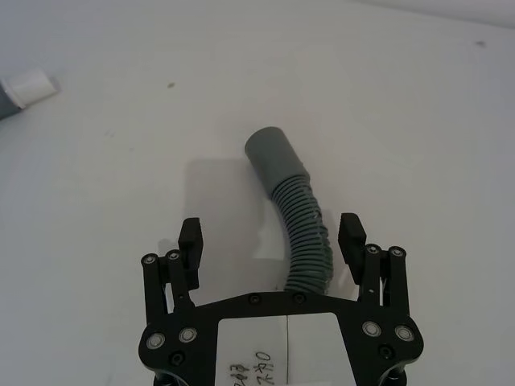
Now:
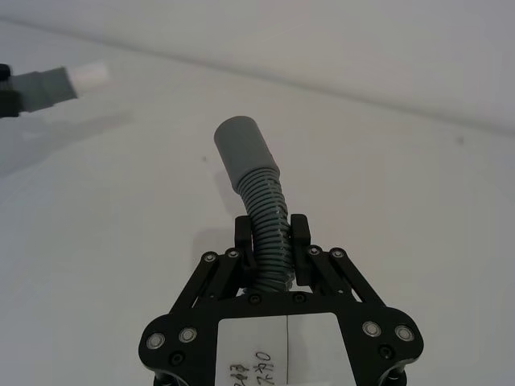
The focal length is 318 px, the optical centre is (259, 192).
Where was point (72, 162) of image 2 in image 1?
[25, 125]
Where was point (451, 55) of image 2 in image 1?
out of view
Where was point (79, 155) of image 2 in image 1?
[33, 116]
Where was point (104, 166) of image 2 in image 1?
[63, 127]
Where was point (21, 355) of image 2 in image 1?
out of view
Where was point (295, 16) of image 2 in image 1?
out of view
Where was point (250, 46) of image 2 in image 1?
out of view
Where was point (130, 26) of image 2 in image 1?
out of view
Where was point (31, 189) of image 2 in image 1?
out of view
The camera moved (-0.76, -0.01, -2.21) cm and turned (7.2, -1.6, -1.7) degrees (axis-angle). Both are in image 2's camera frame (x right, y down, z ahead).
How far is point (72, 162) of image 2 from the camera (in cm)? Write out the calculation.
Same point in image 1: (25, 125)
Lens distortion: small
Corrected for the turn = (25, 125) rotated by (-7.2, 1.6, 1.7) degrees = (44, 160)
Shift in x = 44 - 72 = -28 px
Pixels from centre = 44 - 259 = -215 px
Depth = (focal length * move right - pixels from centre * move ahead) / shift = (318 * (-0.76) - (-215) * (-2.21)) / (-28) = (-241.68 - 475.15) / (-28) = -716.83 / (-28) = 25.6 cm
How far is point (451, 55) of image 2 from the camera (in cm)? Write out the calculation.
Same point in image 1: out of view, so can't triangulate
Depth by eye ~ 31.7 cm
